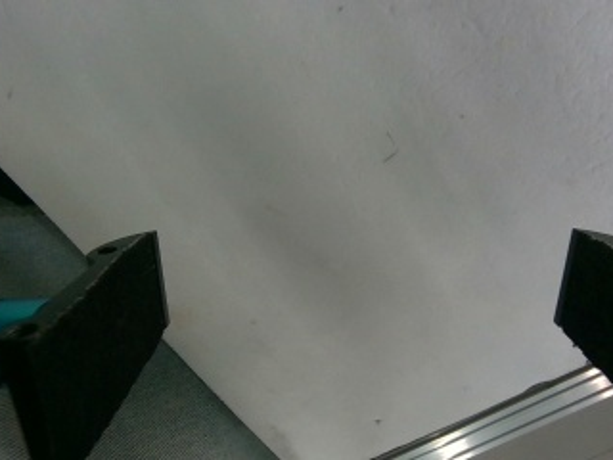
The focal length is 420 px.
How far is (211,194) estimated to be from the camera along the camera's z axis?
0.398ft

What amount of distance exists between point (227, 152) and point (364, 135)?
0.039 metres

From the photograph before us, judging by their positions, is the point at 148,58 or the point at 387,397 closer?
the point at 148,58

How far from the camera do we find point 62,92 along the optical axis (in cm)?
11.1

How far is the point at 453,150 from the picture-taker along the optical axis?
0.383 ft

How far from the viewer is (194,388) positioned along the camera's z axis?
146mm

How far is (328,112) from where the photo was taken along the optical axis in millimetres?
113

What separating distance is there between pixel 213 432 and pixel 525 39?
157 millimetres

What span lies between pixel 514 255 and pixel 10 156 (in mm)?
151

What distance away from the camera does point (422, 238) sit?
12.6 centimetres

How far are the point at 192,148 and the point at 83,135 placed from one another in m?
0.030

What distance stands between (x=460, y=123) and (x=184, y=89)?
0.076 meters

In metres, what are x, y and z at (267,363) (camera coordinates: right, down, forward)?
(-0.013, 0.045, 0.141)

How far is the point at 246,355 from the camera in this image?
0.140 meters

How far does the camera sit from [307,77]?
0.361 ft

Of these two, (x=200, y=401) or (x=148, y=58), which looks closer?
(x=148, y=58)

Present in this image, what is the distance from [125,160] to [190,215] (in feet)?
0.077

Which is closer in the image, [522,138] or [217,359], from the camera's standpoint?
[522,138]

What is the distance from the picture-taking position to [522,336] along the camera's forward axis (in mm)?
138

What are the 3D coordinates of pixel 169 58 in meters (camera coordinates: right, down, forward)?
(-0.036, -0.045, 0.109)

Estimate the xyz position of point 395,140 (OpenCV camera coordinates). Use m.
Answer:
(0.025, -0.025, 0.116)
